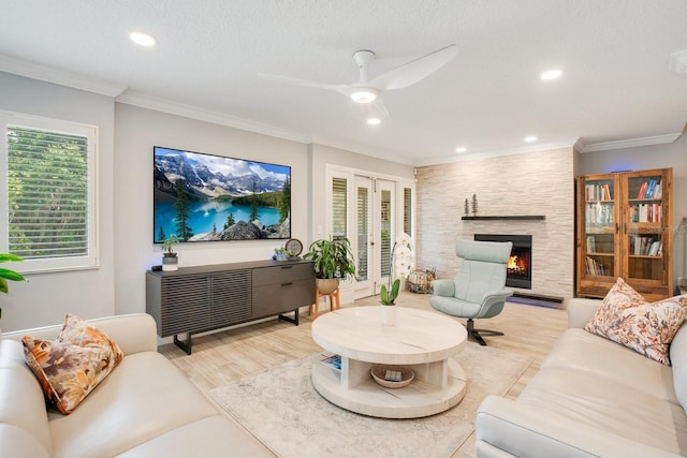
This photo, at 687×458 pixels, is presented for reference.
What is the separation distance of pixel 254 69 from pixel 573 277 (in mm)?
5110

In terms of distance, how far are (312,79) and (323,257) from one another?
217 centimetres

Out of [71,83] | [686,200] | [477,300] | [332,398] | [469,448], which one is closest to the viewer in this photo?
[469,448]

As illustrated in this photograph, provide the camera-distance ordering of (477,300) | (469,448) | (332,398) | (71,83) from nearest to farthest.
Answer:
(469,448), (332,398), (71,83), (477,300)

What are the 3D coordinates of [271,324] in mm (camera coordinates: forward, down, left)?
(4180, 1164, 883)

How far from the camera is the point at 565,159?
4.99 metres

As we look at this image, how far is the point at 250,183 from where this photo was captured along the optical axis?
4.14m

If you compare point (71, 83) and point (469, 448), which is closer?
point (469, 448)

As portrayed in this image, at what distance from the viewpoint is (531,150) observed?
5277 millimetres

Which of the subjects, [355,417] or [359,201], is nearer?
[355,417]

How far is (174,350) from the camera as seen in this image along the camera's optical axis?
3.36 meters

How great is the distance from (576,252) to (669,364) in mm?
3514

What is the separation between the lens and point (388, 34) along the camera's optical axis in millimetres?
2191

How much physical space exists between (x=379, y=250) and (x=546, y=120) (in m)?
3.06

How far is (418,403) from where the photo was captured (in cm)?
218

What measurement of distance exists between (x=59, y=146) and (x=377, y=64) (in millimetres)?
2626

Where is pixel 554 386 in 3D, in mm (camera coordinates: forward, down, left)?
(1703, 784, -1047)

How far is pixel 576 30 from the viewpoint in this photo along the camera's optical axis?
2.15 m

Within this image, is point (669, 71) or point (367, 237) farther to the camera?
point (367, 237)

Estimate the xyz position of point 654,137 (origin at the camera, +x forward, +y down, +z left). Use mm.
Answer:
(4840, -1288, -4385)

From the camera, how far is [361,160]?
217 inches

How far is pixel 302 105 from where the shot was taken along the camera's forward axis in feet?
11.6

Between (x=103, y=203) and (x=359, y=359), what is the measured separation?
2.57m
